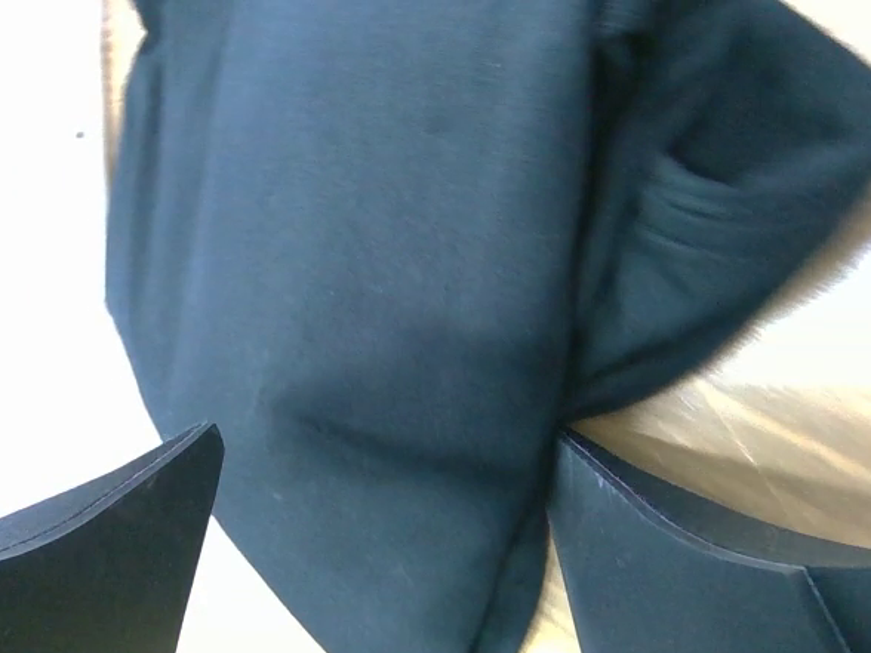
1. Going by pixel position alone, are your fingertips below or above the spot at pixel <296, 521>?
Above.
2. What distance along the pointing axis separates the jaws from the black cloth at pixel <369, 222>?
Approximately 0.033 meters.
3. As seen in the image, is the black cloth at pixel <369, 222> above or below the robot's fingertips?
Above.
